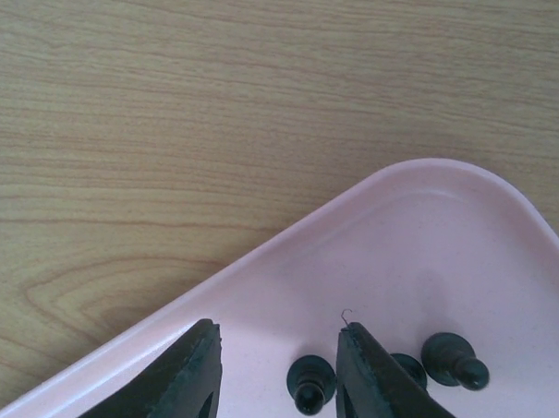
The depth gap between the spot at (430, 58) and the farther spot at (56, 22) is 0.9 inches.
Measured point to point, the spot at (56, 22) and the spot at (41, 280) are 4.3 inches apart.
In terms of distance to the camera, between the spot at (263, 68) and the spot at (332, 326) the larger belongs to the spot at (263, 68).
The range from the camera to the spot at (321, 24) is 5.5 inches.
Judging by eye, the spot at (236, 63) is 5.6 inches from the camera.
